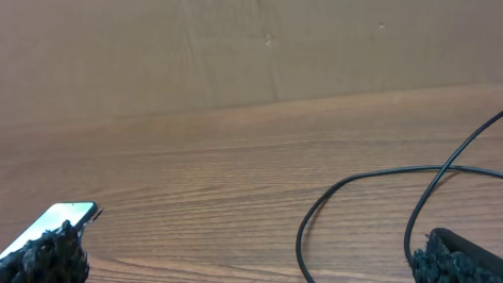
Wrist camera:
What's the spacing between the jaw tips and the phone at <77, 213> in cm?
43.0 cm, roughly.

